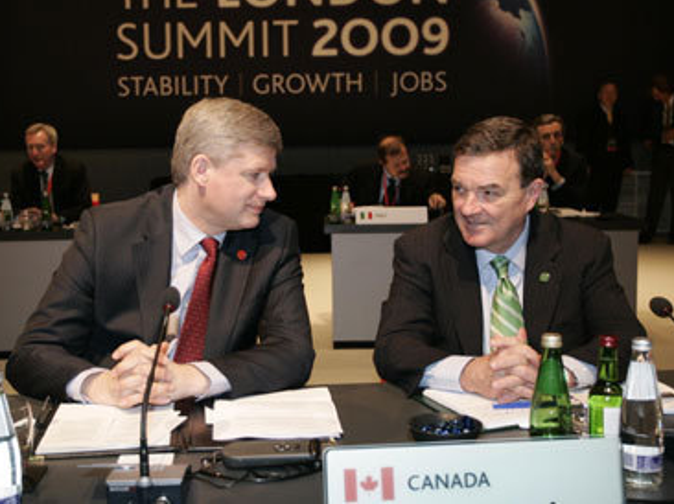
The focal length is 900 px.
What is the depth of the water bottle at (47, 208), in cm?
513.7
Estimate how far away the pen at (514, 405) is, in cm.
177.2
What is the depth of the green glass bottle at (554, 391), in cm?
158.5
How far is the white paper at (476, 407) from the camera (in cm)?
173.9
